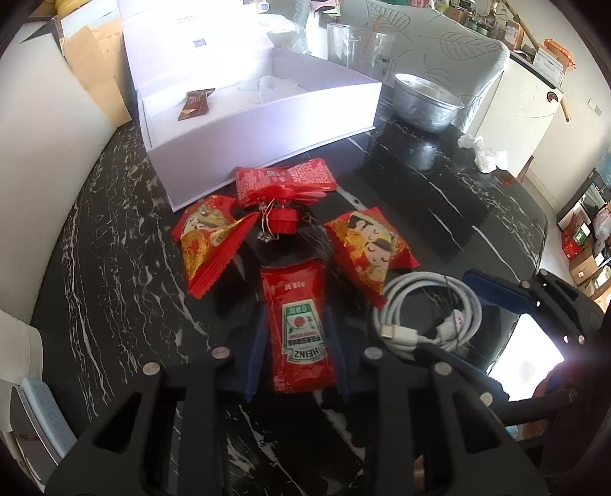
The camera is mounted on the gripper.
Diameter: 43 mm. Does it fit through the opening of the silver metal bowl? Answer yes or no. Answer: Yes.
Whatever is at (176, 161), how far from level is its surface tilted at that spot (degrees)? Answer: 90 deg.
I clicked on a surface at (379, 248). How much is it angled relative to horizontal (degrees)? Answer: 11 deg.
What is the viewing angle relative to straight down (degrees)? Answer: 30 deg.
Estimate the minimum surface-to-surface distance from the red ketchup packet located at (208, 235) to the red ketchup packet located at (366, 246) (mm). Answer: 35 mm.
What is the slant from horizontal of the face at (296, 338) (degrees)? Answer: 11 deg.
